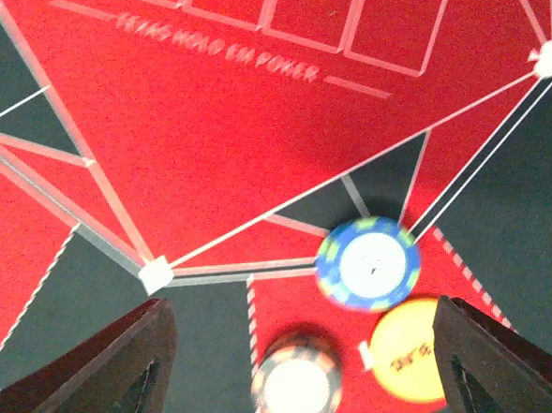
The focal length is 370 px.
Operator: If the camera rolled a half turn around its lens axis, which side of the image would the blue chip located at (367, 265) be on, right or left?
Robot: Left.
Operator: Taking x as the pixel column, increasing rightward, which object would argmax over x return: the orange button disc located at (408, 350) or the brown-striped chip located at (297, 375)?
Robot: The orange button disc.
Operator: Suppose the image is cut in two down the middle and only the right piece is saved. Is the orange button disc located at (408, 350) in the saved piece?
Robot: Yes.
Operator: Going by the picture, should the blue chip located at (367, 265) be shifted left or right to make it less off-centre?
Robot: Left.
